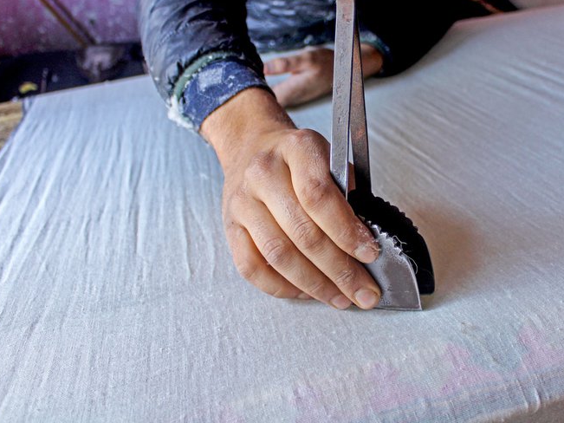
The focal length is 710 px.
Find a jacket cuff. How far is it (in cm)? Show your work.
Location: (210, 87)
Edges: (169, 113), (248, 63)
Apparent span = sqrt((248 - 169)**2 + (113 - 63)**2) = 93 px
Physical span ~ 9.0 cm
Distance = focal length * physical span / apparent span = 710 * 9.0 / 93 = 68.7 cm
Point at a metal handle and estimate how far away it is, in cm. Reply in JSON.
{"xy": [347, 93], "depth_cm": 48.2}
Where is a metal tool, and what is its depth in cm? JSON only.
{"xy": [377, 213], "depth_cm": 52.4}
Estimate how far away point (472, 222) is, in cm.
60.6
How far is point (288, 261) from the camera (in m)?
0.518
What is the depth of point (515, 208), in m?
0.615
